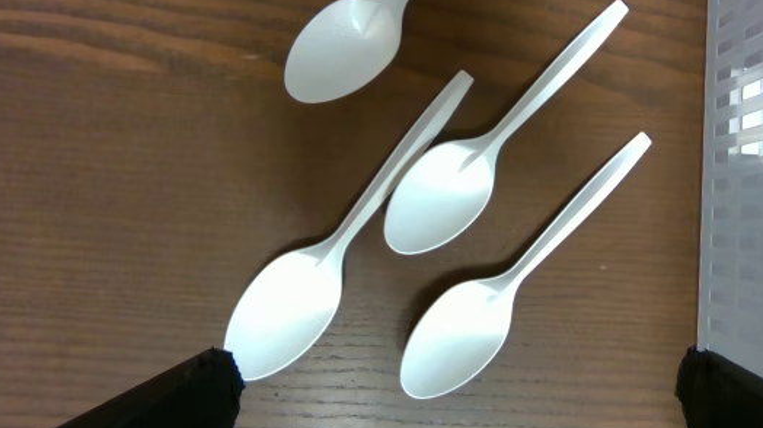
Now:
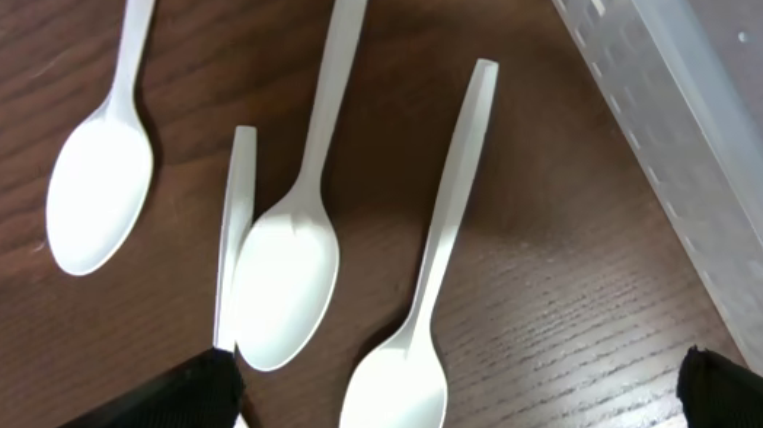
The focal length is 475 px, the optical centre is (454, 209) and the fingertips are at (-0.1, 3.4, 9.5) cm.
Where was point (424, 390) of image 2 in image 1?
[489, 330]
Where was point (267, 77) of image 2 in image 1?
[500, 51]
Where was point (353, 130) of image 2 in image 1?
[537, 125]
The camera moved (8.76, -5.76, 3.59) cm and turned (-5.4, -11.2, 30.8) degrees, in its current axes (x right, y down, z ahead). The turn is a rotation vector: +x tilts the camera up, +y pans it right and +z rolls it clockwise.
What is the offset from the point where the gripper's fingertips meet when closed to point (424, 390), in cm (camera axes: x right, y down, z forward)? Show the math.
Match in image 1: (489, 330)
Lens distortion: small
Without the rotation = (489, 330) rotated by (5.4, 11.2, -30.8) degrees = (627, 229)
Disparity in x = 627 - 424 = 203 px
Pixels from centre = 627 - 454 = 173 px
Depth = (focal length * move right - pixels from centre * move ahead) / disparity = (475 * 8.76 - 173 * 3.59) / 203 = (4161 - 621.07) / 203 = 3539.93 / 203 = 17.4 cm
Right of the camera = (x - centre x) * depth / focal length = (424 - 454) * 17.4 / 475 = -1.1 cm
Down from the camera = (y - centre y) * depth / focal length = (390 - 209) * 17.4 / 475 = 6.6 cm
From the fingertips = (right, down, depth) - fingertips = (-1.1, 6.6, 17.4) - (-0.1, 3.4, 9.5) = (-1.0, 3.2, 7.9) cm
Between the fingers? no
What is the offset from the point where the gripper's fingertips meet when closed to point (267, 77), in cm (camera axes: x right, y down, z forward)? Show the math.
Match in image 1: (500, 51)
Lens distortion: small
Without the rotation = (500, 51) rotated by (5.4, 11.2, -30.8) degrees = (489, -29)
Disparity in x = 489 - 267 = 222 px
Pixels from centre = 489 - 454 = 35 px
Depth = (focal length * move right - pixels from centre * move ahead) / disparity = (475 * 8.76 - 35 * 3.59) / 222 = (4161 - 125.65) / 222 = 4035.35 / 222 = 18.2 cm
Right of the camera = (x - centre x) * depth / focal length = (267 - 454) * 18.2 / 475 = -7.2 cm
Down from the camera = (y - centre y) * depth / focal length = (77 - 209) * 18.2 / 475 = -5.1 cm
From the fingertips = (right, down, depth) - fingertips = (-7.2, -5.1, 18.2) - (-0.1, 3.4, 9.5) = (-7.1, -8.5, 8.7) cm
Between the fingers? no
